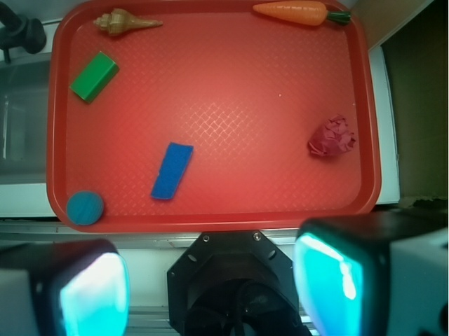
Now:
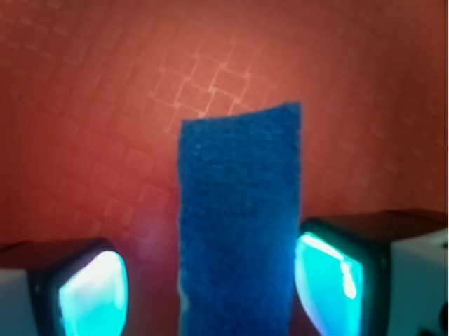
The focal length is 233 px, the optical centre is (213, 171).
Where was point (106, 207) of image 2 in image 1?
[147, 154]
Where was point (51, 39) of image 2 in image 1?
[148, 108]
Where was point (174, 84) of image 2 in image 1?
[174, 132]
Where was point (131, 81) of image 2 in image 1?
[164, 127]
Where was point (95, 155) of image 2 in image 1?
[149, 141]
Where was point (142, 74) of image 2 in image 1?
[167, 126]
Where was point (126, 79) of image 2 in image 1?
[163, 126]
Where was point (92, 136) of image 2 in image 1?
[150, 136]
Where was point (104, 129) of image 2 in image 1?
[154, 136]
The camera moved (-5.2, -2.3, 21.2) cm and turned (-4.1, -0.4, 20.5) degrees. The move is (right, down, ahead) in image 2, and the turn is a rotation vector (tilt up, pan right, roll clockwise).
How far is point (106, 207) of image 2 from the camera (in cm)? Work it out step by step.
Same point in image 1: (147, 154)
Lens distortion: small
Corrected for the turn = (147, 154) rotated by (4.1, 0.4, -20.5) degrees = (144, 162)
Parallax in y = 162 - 207 = -45 px
Pixels from centre = 162 - 171 = -9 px
Depth = (focal length × move down - pixels from centre × move ahead) / parallax = (233 × (-2.3) - (-9) × 21.2) / (-45) = (-535.9 - (-190.8)) / (-45) = -345.1 / (-45) = 7.7 cm
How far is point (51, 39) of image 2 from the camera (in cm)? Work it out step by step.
Same point in image 1: (148, 108)
Lens distortion: too large to triangulate
Depth ≈ 6.9 cm
